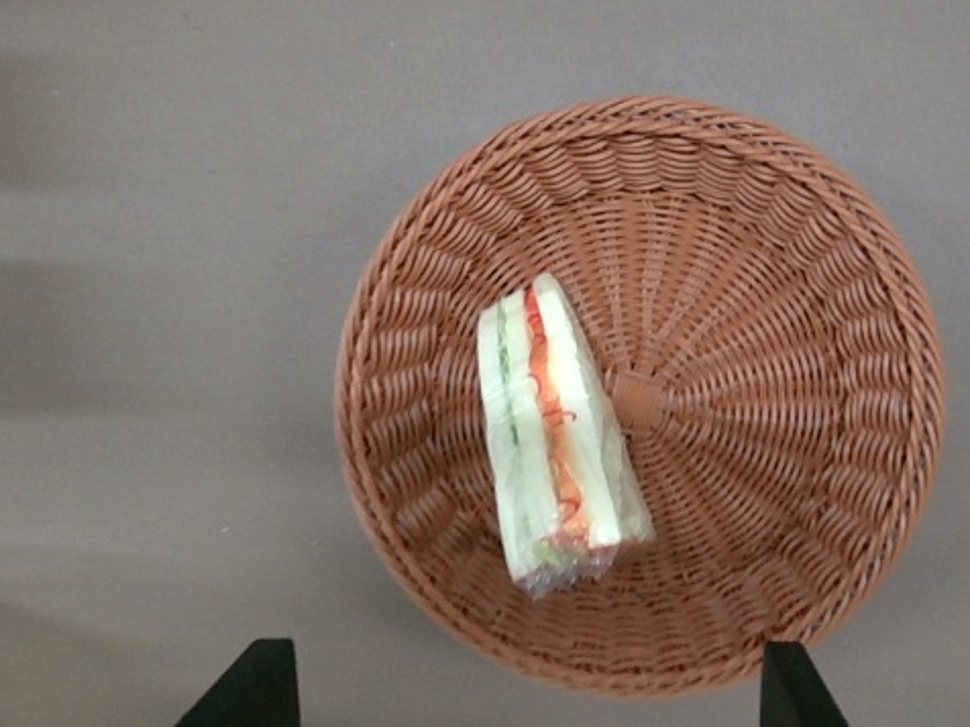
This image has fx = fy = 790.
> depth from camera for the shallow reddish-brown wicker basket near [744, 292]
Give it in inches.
16.0 in.
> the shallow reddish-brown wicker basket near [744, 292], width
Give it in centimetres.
28.9 cm.
